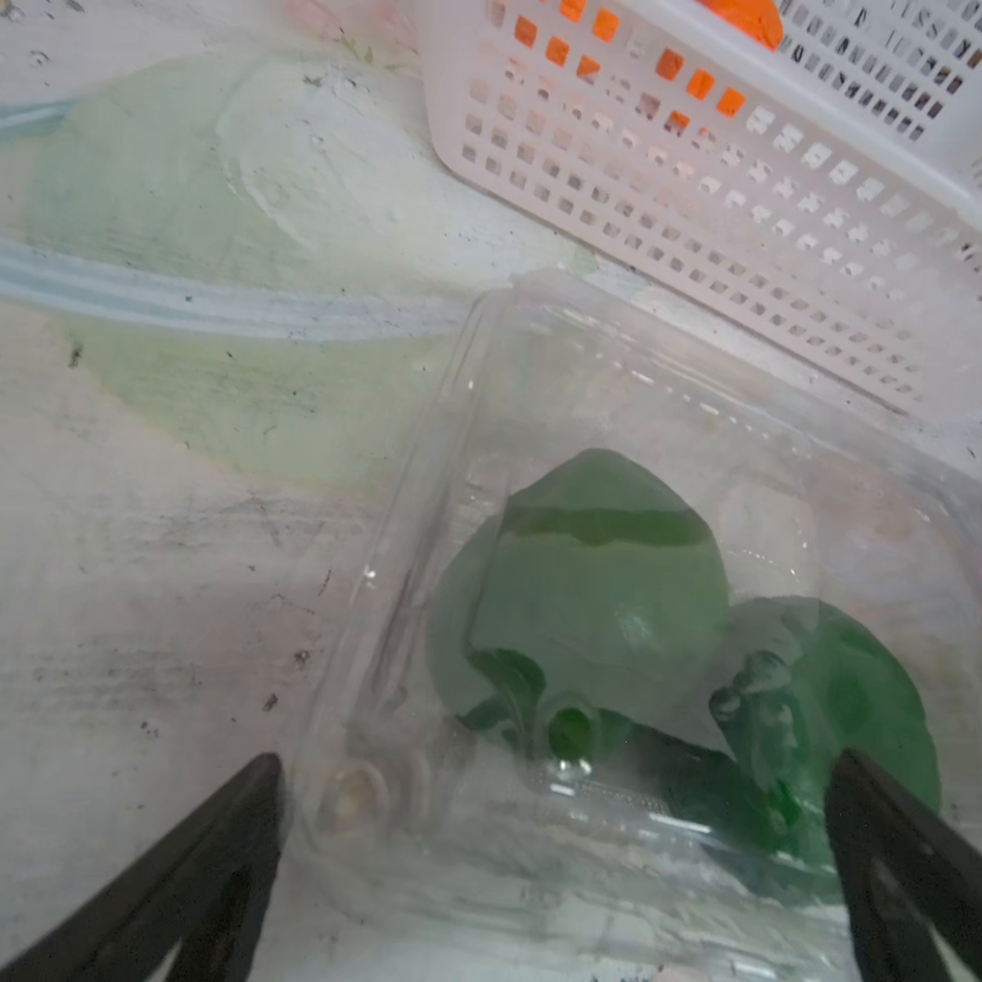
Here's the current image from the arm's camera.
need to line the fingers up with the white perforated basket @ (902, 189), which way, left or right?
Right
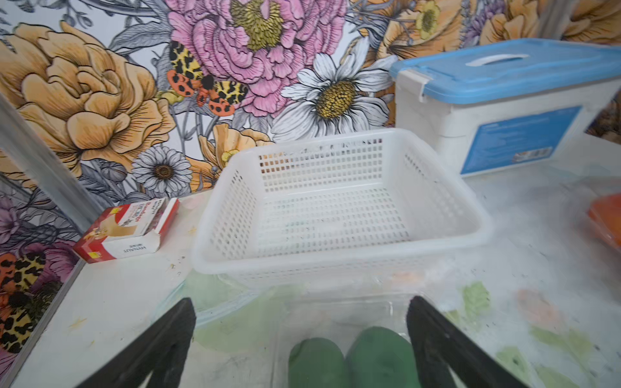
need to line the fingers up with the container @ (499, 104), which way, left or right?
Right
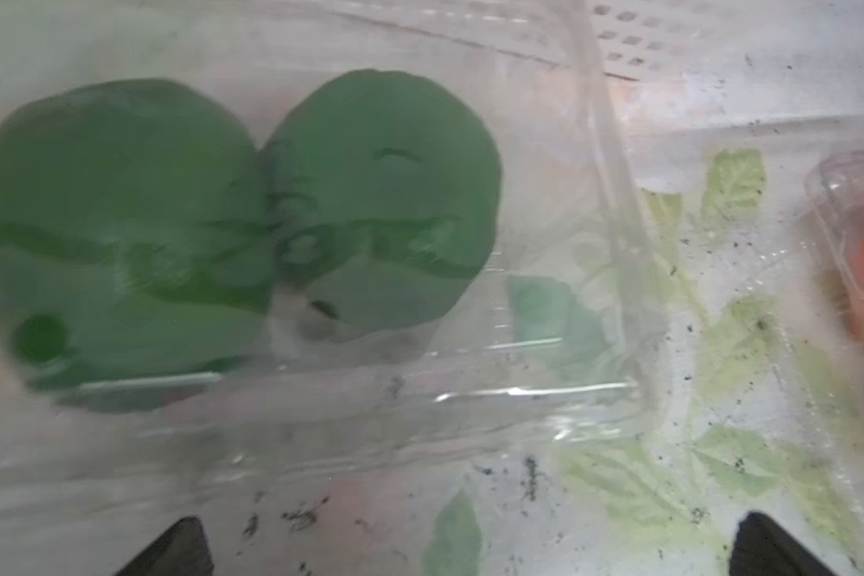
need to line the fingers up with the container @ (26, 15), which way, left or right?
Left
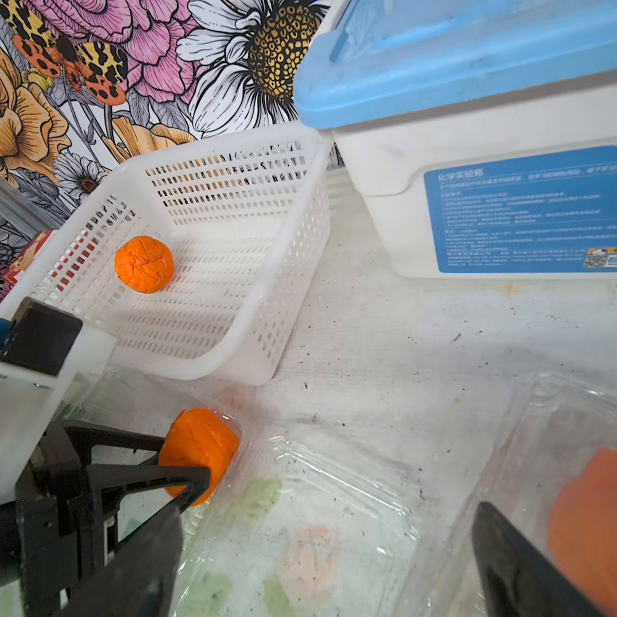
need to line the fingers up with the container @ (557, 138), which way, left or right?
Right
